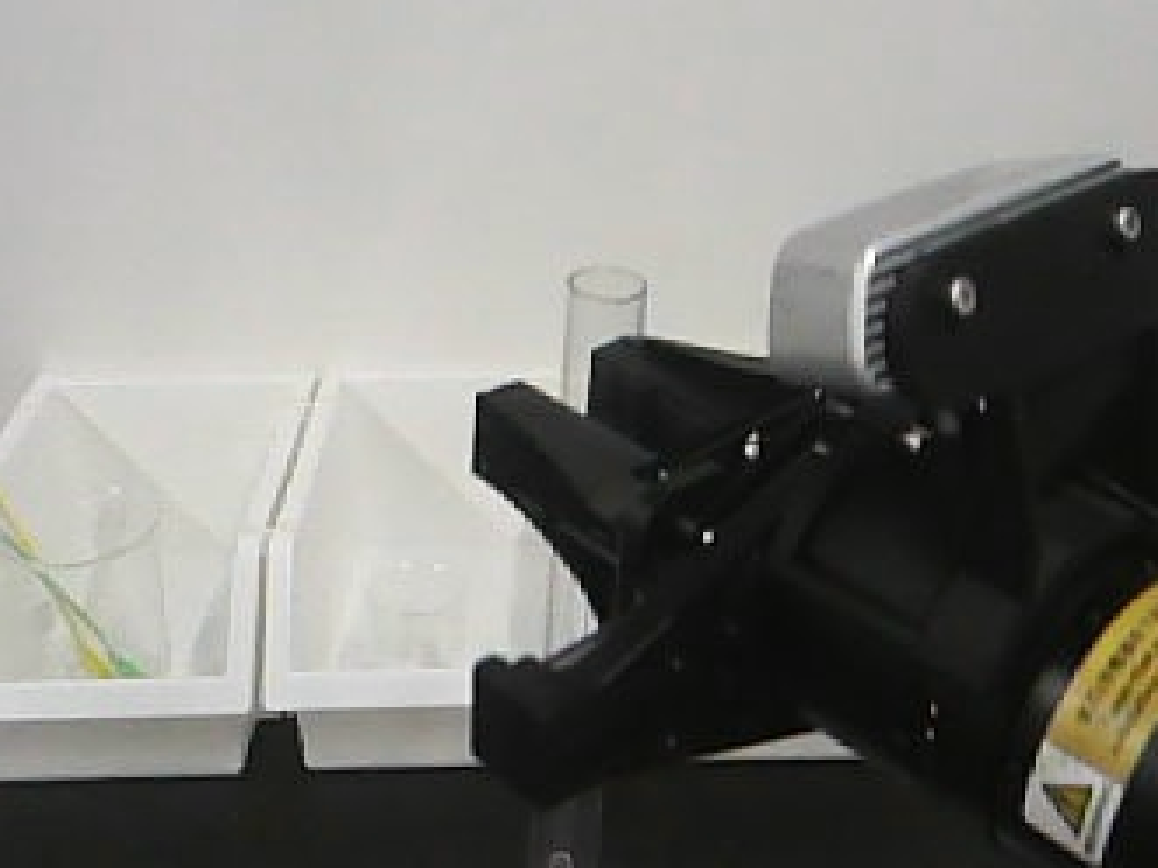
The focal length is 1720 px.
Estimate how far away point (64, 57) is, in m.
0.90
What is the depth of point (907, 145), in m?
0.93
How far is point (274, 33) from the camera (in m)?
0.89
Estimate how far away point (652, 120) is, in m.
0.92
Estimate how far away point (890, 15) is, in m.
0.90
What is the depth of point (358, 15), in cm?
89.2
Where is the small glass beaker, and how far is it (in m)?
(418, 603), 0.944 m
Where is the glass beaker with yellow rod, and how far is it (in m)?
(99, 554), 0.985 m
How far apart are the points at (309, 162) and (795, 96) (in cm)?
26.3
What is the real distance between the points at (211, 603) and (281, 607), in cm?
17.7
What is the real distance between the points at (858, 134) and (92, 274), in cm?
42.6
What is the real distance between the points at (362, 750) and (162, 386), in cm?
26.1
